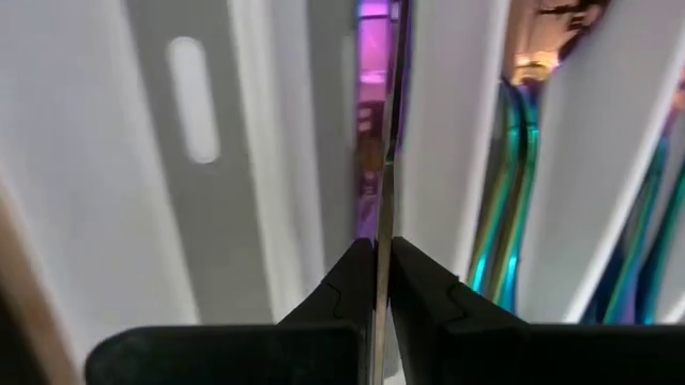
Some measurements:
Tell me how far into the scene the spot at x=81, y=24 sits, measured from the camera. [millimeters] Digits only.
111
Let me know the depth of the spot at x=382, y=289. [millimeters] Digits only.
98
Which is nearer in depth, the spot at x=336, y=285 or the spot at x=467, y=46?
spot at x=336, y=285
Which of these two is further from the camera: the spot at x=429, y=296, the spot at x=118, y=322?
spot at x=118, y=322
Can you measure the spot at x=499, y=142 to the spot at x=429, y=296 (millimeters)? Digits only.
89
